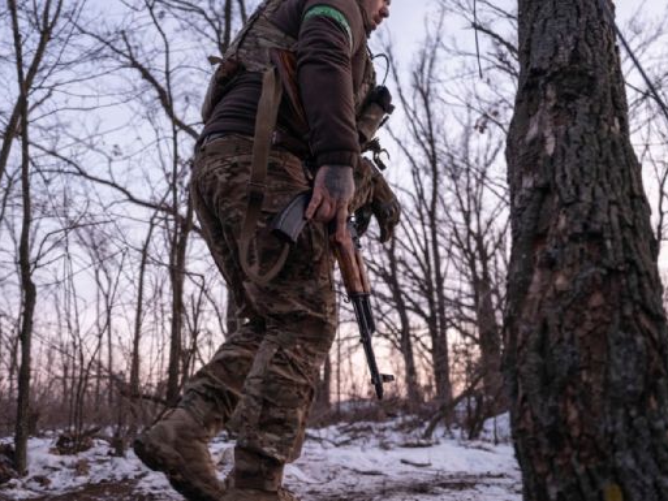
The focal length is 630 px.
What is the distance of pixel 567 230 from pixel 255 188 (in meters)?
0.97

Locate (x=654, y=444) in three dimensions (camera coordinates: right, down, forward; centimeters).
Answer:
(55, 34, 113)

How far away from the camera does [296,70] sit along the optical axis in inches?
81.0

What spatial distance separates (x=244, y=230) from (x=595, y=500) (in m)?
1.22

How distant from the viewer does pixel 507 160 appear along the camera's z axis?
4.98 ft

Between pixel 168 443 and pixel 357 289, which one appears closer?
pixel 168 443

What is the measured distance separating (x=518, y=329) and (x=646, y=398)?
0.82ft

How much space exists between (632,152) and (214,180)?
1234mm

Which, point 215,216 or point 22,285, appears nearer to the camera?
point 215,216

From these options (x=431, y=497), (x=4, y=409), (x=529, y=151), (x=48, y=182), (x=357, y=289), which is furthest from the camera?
(x=4, y=409)

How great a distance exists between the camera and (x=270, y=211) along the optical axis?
1.96m

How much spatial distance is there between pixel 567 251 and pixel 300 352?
92 cm

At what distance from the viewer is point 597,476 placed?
1.12 metres

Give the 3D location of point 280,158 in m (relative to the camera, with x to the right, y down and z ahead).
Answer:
(-0.18, -0.31, 2.09)

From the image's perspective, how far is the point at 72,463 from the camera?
11.5 feet

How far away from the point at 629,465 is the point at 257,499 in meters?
1.04

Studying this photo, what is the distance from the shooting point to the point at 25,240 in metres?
3.48

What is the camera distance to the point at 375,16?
2.37 m

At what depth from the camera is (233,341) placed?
2176mm

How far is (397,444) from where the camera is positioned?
18.4 feet

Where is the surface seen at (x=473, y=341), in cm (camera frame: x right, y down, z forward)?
(185, 121, 850)

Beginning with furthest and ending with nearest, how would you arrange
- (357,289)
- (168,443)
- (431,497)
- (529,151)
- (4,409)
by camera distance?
1. (4,409)
2. (431,497)
3. (357,289)
4. (168,443)
5. (529,151)

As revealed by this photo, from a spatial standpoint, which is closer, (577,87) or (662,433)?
(662,433)
